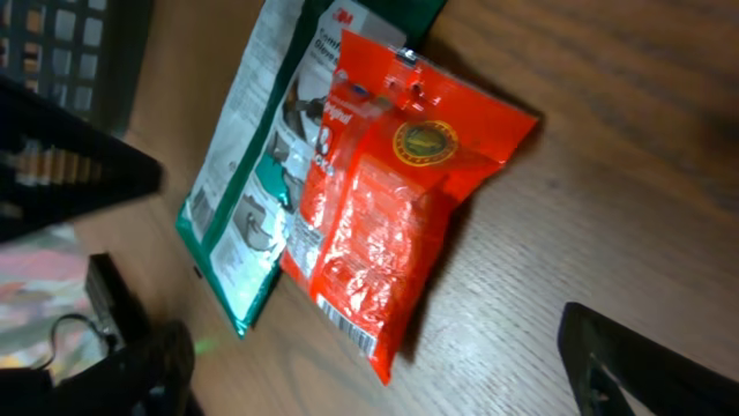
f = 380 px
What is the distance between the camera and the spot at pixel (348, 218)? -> around 19.6 cm
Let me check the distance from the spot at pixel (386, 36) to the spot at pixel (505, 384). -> around 19.1 cm
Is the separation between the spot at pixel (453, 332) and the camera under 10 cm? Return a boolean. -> false
